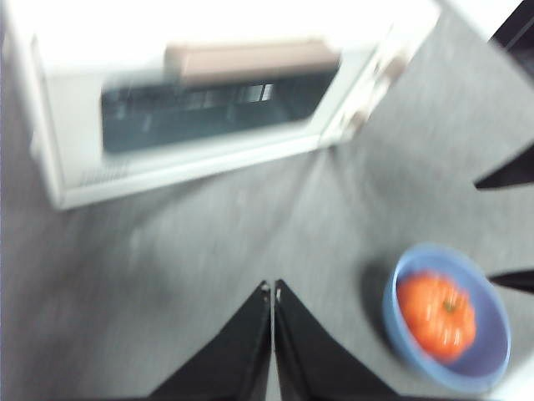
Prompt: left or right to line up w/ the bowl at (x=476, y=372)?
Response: Looks like right.

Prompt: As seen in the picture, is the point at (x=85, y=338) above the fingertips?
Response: No.

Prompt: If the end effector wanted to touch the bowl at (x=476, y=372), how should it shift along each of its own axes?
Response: It's 202 mm right, 221 mm down and 181 mm forward.

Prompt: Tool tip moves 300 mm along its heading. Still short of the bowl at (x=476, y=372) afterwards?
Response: no

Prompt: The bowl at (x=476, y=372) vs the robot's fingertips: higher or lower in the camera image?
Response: The bowl at (x=476, y=372) is lower in the camera image.

